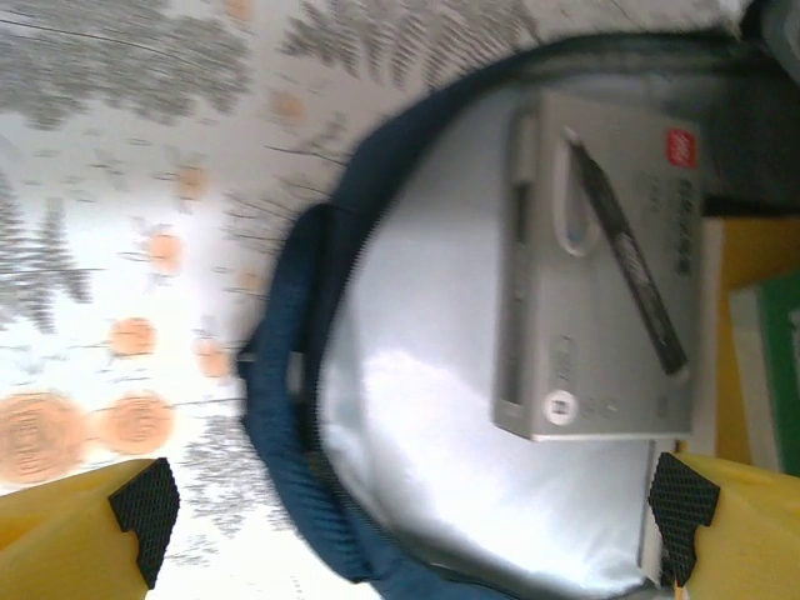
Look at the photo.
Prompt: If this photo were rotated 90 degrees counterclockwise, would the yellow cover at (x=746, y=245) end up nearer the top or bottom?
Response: top

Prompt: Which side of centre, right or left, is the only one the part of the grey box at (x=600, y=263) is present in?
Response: right

